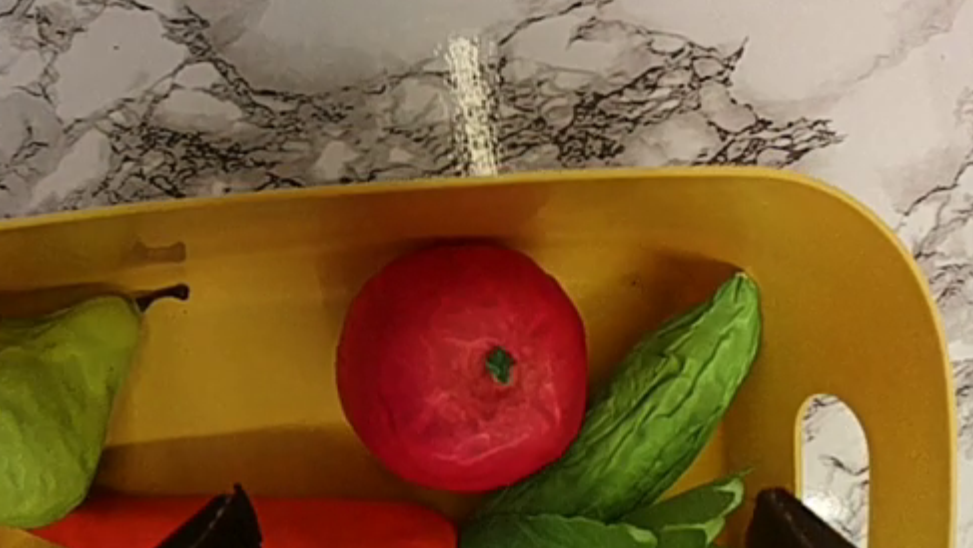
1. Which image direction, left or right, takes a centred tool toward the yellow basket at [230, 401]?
left
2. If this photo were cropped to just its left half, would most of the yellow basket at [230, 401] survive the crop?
yes
